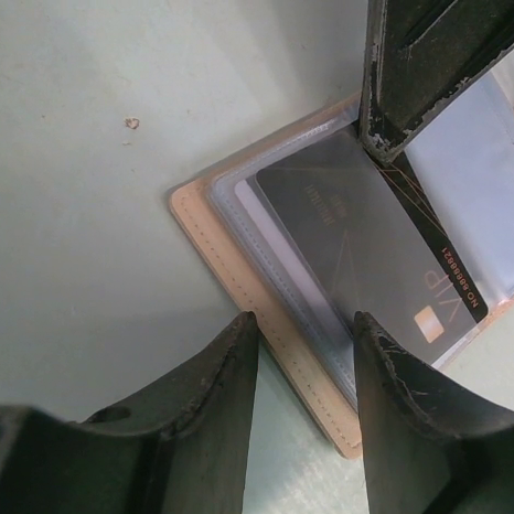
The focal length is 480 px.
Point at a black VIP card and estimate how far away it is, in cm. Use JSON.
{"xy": [384, 264], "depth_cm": 16.3}
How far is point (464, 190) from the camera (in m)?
0.186
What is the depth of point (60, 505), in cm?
3.7
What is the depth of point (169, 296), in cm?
14.5
